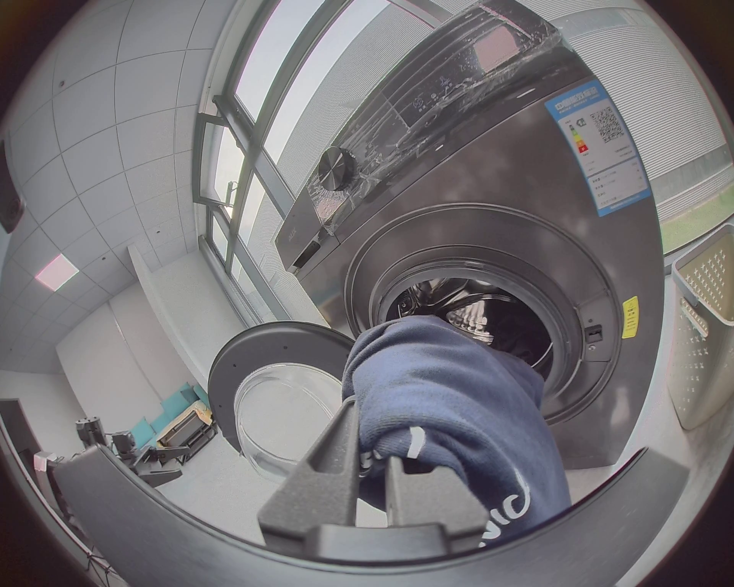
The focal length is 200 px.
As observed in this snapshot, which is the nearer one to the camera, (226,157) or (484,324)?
(484,324)

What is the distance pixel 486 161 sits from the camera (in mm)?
144

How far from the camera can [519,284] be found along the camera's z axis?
186mm

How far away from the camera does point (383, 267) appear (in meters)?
0.297

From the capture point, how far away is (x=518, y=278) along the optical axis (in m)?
0.185

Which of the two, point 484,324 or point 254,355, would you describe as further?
point 484,324

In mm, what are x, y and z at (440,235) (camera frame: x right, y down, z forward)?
(84, -66, 219)

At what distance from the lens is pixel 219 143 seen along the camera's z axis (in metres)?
1.559

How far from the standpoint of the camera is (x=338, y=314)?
43.4cm

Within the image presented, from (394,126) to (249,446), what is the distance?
643 millimetres

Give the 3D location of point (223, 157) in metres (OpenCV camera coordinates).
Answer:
(-1.640, -1.539, 1.672)

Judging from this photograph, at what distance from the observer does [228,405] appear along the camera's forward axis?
36.2 cm

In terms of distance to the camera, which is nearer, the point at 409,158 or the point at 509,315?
the point at 409,158

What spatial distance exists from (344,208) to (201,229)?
413.8 cm

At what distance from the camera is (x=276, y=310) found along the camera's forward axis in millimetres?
2551

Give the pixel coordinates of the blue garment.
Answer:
[452, 405]

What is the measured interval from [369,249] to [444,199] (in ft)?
0.428

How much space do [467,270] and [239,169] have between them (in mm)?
2358
